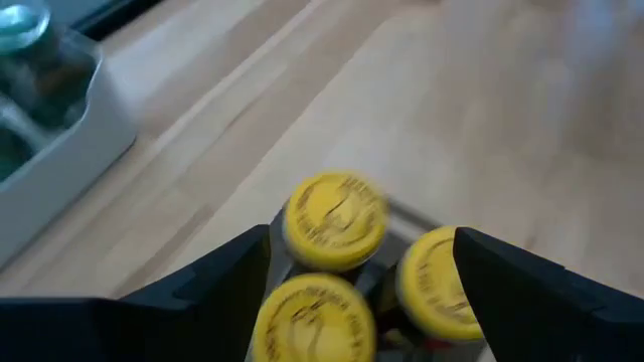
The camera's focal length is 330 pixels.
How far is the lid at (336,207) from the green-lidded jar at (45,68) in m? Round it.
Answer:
Estimated: 0.22 m.
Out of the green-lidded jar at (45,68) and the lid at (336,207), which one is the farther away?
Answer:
The green-lidded jar, by depth.
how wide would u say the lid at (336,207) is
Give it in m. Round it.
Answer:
Somewhere near 0.05 m.
